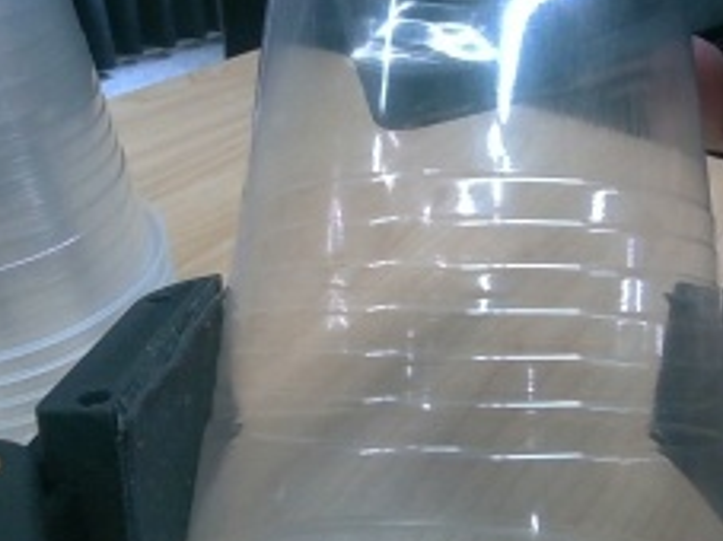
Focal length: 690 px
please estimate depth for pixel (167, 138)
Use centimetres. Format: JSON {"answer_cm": 42.6}
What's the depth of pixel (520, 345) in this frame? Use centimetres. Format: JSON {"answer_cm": 7.2}
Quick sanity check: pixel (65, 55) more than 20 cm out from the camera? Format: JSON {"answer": false}
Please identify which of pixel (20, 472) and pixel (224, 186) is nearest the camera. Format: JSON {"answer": "pixel (20, 472)"}
